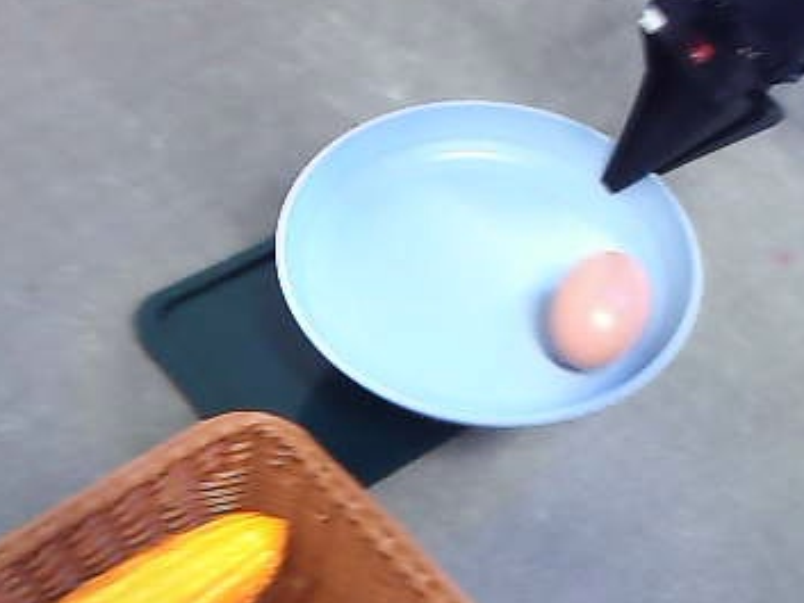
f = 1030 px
The egg located at column 597, row 312 vs the plate located at column 431, row 230: smaller in real life is the egg.
If the plate located at column 431, row 230 were picked up and set down at the egg located at column 597, row 312, it would have traveled across the image to the right.
